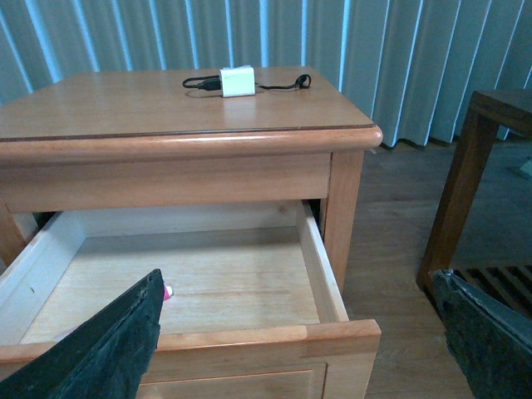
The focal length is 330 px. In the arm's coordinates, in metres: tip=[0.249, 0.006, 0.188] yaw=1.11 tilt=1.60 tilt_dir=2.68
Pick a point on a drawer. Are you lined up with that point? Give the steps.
Drawer: at (316, 274)
Spot straight below the gripper: below the picture
Offset right in the picture ≈ 0.044 m
Offset up in the picture ≈ 0.225 m
Picture right, in the arm's axes = (cos(yaw), sin(yaw)) = (cos(1.11), sin(1.11)) = (0.445, 0.896)
Picture up, in the arm's axes = (-sin(yaw), cos(yaw)) = (-0.896, 0.445)
Move = offset right × picture right + offset up × picture up = 0.044 × (0.445, 0.896) + 0.225 × (-0.896, 0.445) = (-0.182, 0.140) m
Goal = tip + move = (0.249, 0.006) + (-0.182, 0.140) = (0.067, 0.146) m
Length of the move = √((-0.182)² + 0.140²) = 0.230 m
Lined up (within 0.02 m)? 0.230 ≥ 0.02, so no
